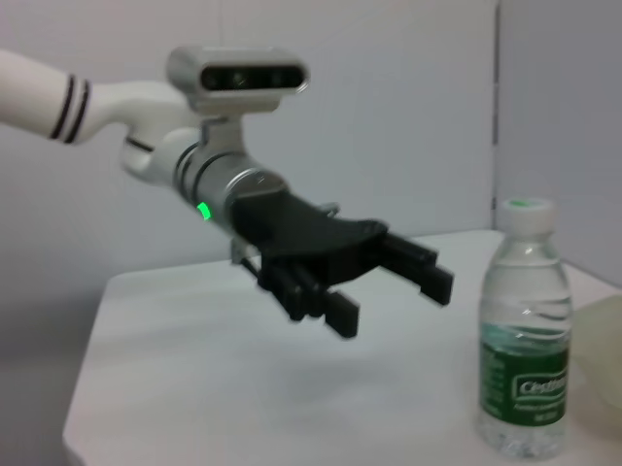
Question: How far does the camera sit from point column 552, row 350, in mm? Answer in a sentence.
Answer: Point column 552, row 350 is at a depth of 390 mm.

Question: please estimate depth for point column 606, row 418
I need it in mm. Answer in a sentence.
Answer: The depth of point column 606, row 418 is 460 mm.

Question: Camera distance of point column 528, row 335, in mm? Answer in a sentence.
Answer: Point column 528, row 335 is at a depth of 389 mm.

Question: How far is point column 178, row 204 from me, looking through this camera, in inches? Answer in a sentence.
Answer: The estimated depth of point column 178, row 204 from the camera is 33.5 in.

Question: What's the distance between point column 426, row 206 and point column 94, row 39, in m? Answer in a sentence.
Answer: The distance of point column 426, row 206 from point column 94, row 39 is about 0.535 m.

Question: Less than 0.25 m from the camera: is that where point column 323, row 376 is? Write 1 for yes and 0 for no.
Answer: 0

